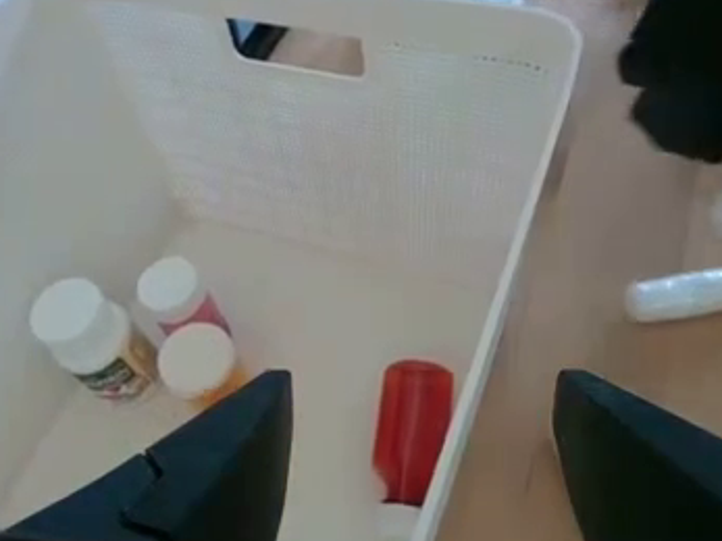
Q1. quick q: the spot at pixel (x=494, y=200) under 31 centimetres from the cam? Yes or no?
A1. no

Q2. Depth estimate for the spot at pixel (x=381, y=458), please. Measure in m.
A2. About 0.394 metres.

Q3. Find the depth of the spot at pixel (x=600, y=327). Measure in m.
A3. That's 0.454 metres.

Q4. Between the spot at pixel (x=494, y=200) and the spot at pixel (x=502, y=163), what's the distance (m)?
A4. It's about 0.032 metres.

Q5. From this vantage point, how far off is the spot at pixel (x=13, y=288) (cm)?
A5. The depth is 39.3 centimetres.

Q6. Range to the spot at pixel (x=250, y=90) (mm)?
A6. The depth is 394 millimetres.

